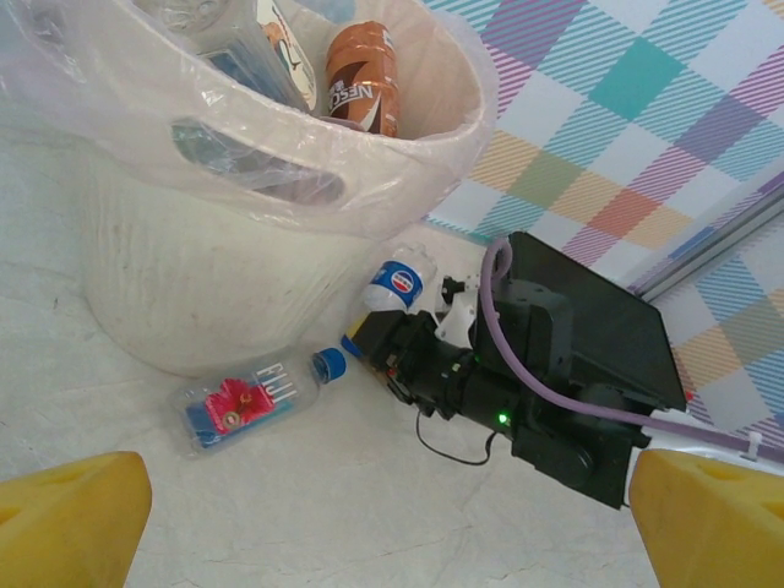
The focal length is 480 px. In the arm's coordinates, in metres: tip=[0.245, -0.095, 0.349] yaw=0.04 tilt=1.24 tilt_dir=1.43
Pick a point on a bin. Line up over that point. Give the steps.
Bin: at (211, 270)
Where the gripper would land: below the picture
Error right in the picture ~ -0.041 m
Error up in the picture ~ 0.181 m
Picture right, in the arm's axes = (cos(yaw), sin(yaw)) = (cos(0.04), sin(0.04)) = (0.999, 0.040)
Picture up, in the arm's axes = (-sin(yaw), cos(yaw)) = (-0.040, 0.999)
Move = error right * picture right + error up * picture up = -0.041 * (0.999, 0.040) + 0.181 * (-0.040, 0.999) = (-0.048, 0.179) m
Target = tip + move = (0.245, -0.095) + (-0.048, 0.179) = (0.197, 0.084) m
Distance to move = sqrt((-0.048)**2 + 0.179**2) = 0.185 m
Lined up before the move (within 0.02 m)? 0.185 >= 0.02, so no
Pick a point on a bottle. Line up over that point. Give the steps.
Bottle: at (257, 395)
Where the gripper would land: below the picture
Error right in the picture ~ 0.027 m
Error up in the picture ~ 0.169 m
Picture right, in the arm's axes = (cos(yaw), sin(yaw)) = (cos(0.04), sin(0.04)) = (0.999, 0.040)
Picture up, in the arm's axes = (-sin(yaw), cos(yaw)) = (-0.040, 0.999)
Move = error right * picture right + error up * picture up = 0.027 * (0.999, 0.040) + 0.169 * (-0.040, 0.999) = (0.020, 0.170) m
Target = tip + move = (0.245, -0.095) + (0.020, 0.170) = (0.265, 0.075) m
Distance to move = sqrt(0.020**2 + 0.170**2) = 0.171 m
Lined up before the move (within 0.02 m)? 0.171 >= 0.02, so no
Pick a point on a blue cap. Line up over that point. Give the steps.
Blue cap: at (331, 361)
Where the gripper would land: below the picture
Error right in the picture ~ 0.090 m
Error up in the picture ~ 0.228 m
Picture right, in the arm's axes = (cos(yaw), sin(yaw)) = (cos(0.04), sin(0.04)) = (0.999, 0.040)
Picture up, in the arm's axes = (-sin(yaw), cos(yaw)) = (-0.040, 0.999)
Move = error right * picture right + error up * picture up = 0.090 * (0.999, 0.040) + 0.228 * (-0.040, 0.999) = (0.081, 0.231) m
Target = tip + move = (0.245, -0.095) + (0.081, 0.231) = (0.326, 0.136) m
Distance to move = sqrt(0.081**2 + 0.231**2) = 0.245 m
Lined up before the move (within 0.02 m)? 0.245 >= 0.02, so no
